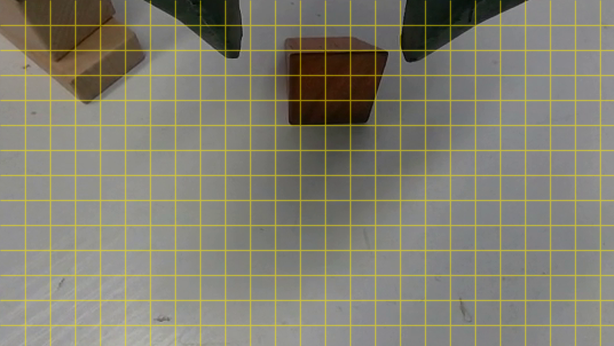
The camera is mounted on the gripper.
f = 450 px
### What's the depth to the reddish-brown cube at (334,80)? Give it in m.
0.142 meters

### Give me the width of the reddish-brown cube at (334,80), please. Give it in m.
0.030 meters

